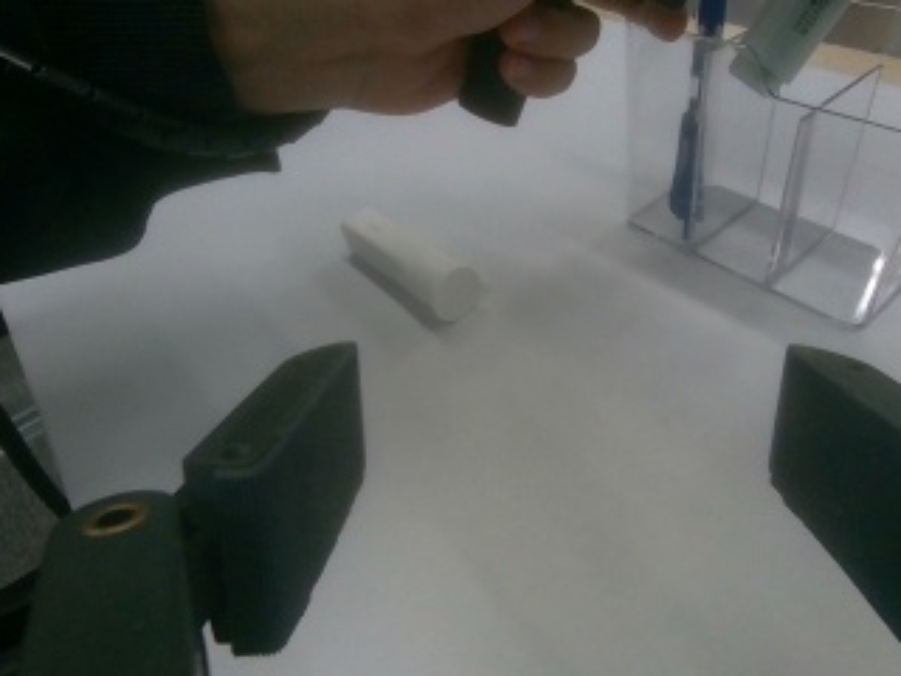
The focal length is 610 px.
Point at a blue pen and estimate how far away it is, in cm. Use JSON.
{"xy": [688, 195], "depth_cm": 27.7}
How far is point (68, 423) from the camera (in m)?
0.262
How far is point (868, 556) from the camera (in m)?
0.080
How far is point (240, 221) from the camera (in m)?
0.364
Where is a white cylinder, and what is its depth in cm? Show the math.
Position in the image: (443, 283)
Edge pixels: (395, 281), (424, 243)
Apparent span = sqrt((424 - 395)^2 + (281 - 243)^2) = 48 px
Physical span: about 2.3 cm
Depth = focal length * physical span / apparent span = 610 * 2.3 / 48 = 29.2 cm
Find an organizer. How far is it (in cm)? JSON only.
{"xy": [834, 153], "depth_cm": 21.3}
